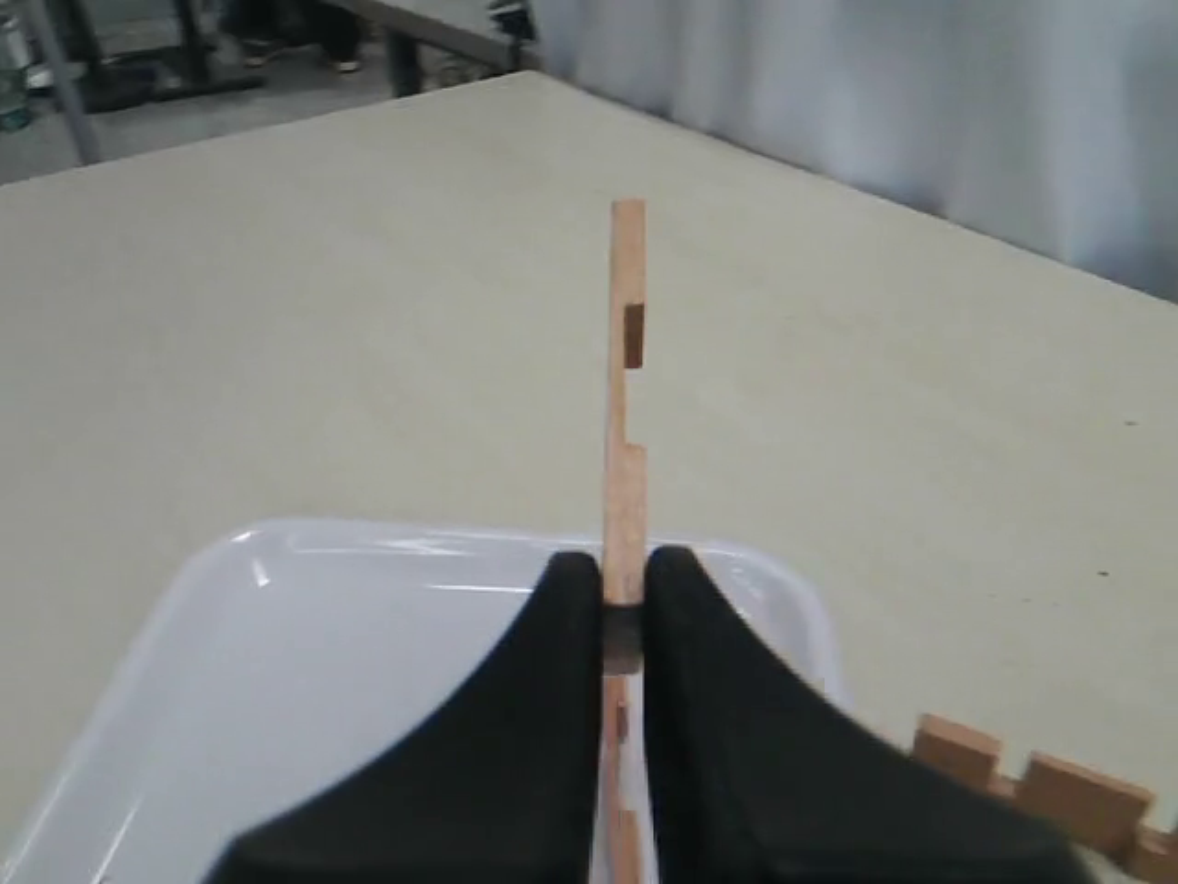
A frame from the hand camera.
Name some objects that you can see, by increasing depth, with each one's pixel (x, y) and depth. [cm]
1. brown wooden block: [1101, 813], 20.9 cm
2. brown wooden block: [967, 756], 21.3 cm
3. white plastic tray: [282, 658], 26.2 cm
4. white curtain: [1050, 127], 42.8 cm

